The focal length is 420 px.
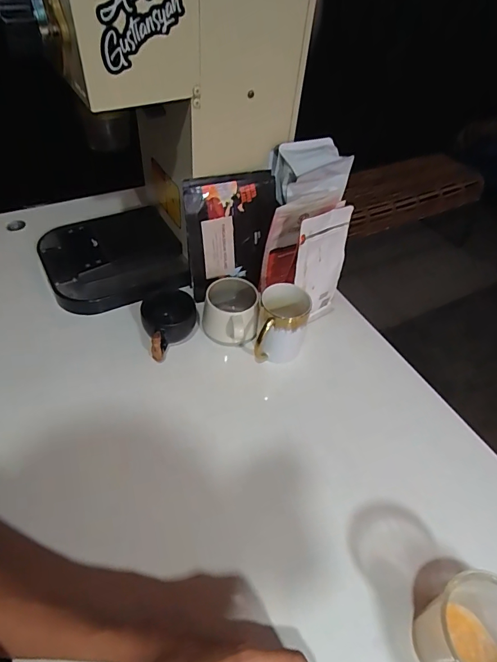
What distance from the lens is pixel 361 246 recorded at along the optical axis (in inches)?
75.54

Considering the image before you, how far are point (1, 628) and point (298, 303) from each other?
469 millimetres

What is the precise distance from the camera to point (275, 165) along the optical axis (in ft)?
1.977

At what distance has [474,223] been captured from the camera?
6.590ft

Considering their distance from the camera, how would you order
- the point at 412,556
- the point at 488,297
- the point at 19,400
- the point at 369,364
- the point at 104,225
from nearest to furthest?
the point at 412,556 < the point at 19,400 < the point at 369,364 < the point at 104,225 < the point at 488,297

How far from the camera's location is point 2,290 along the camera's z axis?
0.660 m

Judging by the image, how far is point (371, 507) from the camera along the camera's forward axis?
1.628 ft

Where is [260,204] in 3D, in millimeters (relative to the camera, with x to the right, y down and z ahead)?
(17, -187, 617)

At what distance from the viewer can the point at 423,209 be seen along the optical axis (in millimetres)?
1782

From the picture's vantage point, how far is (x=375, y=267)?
78.22 inches

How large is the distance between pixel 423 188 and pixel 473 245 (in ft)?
1.579

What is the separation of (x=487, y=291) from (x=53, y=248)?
5.766ft

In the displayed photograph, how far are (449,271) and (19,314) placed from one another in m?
1.972

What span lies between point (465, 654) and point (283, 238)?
51.7 centimetres

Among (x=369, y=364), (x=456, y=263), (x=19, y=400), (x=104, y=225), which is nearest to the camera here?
(x=19, y=400)

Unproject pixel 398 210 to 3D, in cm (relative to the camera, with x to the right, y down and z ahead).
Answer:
(62.4, -50.2, 173.8)

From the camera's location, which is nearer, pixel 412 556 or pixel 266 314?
pixel 412 556

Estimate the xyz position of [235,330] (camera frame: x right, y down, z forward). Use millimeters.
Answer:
(-18, -1, 578)

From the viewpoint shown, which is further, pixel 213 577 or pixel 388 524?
pixel 388 524

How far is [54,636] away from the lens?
0.347 m

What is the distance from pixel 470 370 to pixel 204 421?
1.572 m

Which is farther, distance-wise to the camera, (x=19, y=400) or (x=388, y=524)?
(x=19, y=400)

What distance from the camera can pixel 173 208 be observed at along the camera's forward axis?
2.380 feet
